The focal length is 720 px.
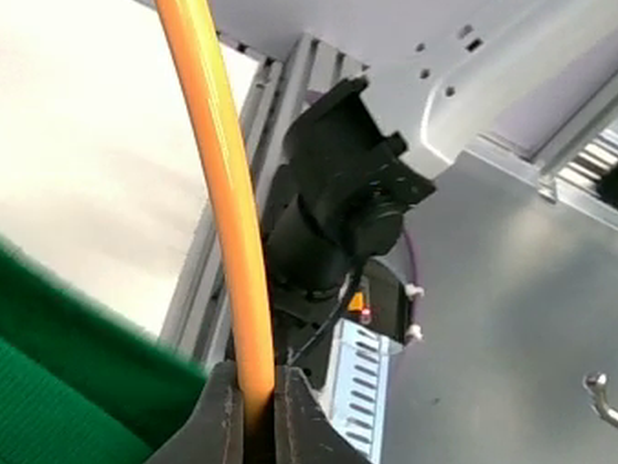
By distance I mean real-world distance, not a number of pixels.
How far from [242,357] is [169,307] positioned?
1.148ft

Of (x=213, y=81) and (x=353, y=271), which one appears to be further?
(x=353, y=271)

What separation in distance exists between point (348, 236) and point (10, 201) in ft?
0.72

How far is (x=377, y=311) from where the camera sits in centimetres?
54.6

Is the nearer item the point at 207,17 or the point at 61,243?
the point at 207,17

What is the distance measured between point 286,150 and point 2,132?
20.3 cm

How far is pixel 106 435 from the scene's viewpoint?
13.2 centimetres

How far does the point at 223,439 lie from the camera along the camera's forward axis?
100 mm

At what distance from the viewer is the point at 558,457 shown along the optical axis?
0.54 m

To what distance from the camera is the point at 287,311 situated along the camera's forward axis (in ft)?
1.58

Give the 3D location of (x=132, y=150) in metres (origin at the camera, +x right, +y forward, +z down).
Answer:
(-0.133, 0.539, -0.061)

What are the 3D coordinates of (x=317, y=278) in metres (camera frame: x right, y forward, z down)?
(0.005, 0.489, 0.032)

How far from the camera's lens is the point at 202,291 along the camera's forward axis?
484 millimetres

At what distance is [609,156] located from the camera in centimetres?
88.2

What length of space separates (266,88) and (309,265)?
0.26 metres

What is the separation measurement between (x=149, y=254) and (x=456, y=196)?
12.91 inches

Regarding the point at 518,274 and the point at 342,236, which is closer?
the point at 342,236

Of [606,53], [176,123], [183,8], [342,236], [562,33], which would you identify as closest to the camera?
[183,8]

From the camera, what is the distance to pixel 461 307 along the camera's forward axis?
59.4cm

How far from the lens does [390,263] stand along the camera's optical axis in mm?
585

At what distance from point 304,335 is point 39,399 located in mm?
360

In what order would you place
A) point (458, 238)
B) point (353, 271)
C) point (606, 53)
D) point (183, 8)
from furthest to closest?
1. point (606, 53)
2. point (458, 238)
3. point (353, 271)
4. point (183, 8)

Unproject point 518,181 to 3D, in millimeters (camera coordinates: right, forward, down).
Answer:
(218, 762, -51)
